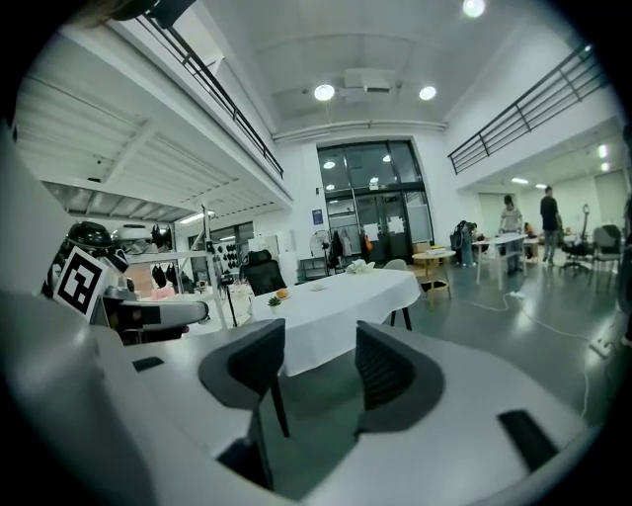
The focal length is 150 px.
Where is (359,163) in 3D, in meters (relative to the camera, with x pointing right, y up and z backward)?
(1.398, 2.853, -4.411)

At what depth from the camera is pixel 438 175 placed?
374.8cm

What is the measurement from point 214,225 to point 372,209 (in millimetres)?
5342

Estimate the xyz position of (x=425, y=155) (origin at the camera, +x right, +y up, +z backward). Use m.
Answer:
(3.544, 3.115, -3.786)

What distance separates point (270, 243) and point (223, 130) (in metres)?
3.013

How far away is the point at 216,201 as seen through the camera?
10.662 feet

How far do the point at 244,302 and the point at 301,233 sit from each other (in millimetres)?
2470

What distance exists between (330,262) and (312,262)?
520 millimetres

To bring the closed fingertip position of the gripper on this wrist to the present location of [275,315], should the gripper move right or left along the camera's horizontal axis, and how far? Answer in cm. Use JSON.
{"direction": "left", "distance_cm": 20.3}

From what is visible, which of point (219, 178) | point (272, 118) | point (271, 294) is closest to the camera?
point (271, 294)

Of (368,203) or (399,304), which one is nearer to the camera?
(399,304)

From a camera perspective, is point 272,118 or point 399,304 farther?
point 272,118

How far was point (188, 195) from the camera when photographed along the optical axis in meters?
2.530

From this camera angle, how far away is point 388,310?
0.824m

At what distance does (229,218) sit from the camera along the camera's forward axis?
4607mm

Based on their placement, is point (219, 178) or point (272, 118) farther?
point (272, 118)

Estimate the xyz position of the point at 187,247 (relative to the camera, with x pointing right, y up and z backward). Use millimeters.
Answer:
(-4643, 95, -4323)

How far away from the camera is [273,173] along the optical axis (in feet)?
9.164

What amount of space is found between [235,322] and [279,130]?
536.8cm

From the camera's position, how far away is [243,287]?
4256 mm

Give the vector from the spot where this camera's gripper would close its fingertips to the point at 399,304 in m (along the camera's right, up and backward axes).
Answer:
(0.552, -0.310, -0.780)

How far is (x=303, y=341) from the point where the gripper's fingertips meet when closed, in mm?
565

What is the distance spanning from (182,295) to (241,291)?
3.193 meters

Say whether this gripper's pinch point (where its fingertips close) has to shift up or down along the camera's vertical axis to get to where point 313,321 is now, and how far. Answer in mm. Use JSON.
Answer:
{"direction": "down", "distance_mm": 254}

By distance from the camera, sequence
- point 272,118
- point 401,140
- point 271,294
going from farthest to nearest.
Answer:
point 401,140
point 272,118
point 271,294

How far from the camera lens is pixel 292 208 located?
4.384m

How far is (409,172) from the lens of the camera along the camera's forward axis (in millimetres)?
4236
